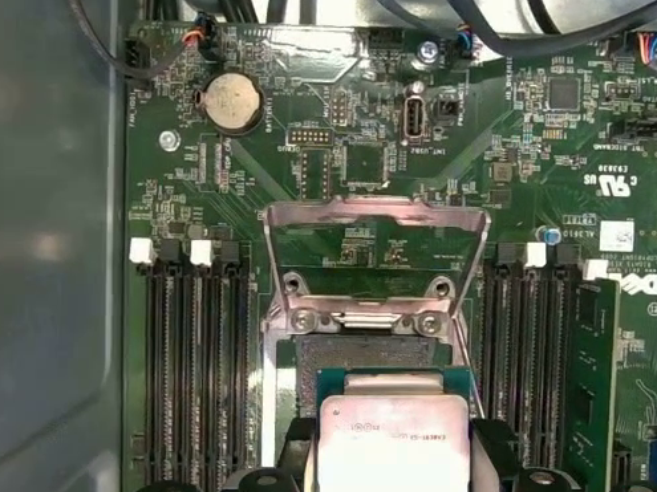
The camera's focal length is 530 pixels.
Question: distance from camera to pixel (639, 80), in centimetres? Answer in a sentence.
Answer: The z-distance from the camera to pixel (639, 80) is 19.0 cm.

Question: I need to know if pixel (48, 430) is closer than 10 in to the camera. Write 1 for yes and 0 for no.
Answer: 1

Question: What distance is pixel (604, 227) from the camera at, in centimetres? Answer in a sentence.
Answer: Relative to the camera, pixel (604, 227) sits at a depth of 19.3 cm.

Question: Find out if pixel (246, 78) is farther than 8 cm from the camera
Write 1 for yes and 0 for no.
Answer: 1

